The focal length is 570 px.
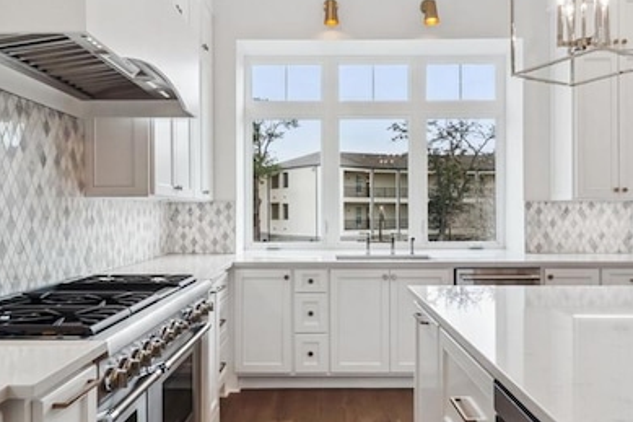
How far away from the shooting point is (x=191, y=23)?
11.6ft

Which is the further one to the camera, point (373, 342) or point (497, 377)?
point (373, 342)

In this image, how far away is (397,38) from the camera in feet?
14.1

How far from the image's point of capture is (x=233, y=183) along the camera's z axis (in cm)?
427

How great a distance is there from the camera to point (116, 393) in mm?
1662

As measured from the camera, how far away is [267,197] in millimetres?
4723

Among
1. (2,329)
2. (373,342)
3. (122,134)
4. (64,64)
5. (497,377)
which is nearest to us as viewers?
(497,377)

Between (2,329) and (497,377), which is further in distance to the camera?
(2,329)

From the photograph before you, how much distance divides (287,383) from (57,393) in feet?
9.32

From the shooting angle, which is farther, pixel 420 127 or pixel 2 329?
pixel 420 127

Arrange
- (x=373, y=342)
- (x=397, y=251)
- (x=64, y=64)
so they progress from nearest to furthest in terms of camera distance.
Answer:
(x=64, y=64)
(x=373, y=342)
(x=397, y=251)

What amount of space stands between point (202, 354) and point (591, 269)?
2527 millimetres

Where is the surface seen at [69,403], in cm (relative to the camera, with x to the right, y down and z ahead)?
(-56, 44, 129)

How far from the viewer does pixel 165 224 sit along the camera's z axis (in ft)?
14.0

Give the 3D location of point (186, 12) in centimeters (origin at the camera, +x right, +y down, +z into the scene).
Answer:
(-78, -118, 344)

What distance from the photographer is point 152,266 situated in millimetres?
3417

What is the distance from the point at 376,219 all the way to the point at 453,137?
92 centimetres

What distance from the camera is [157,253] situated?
4.10 metres

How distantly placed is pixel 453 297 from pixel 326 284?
1855 mm

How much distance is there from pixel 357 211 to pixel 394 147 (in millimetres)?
606

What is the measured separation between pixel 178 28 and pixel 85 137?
816 millimetres

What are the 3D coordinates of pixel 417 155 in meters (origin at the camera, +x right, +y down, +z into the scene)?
(0.83, -0.45, 4.68)

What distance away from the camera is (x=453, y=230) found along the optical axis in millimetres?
4659
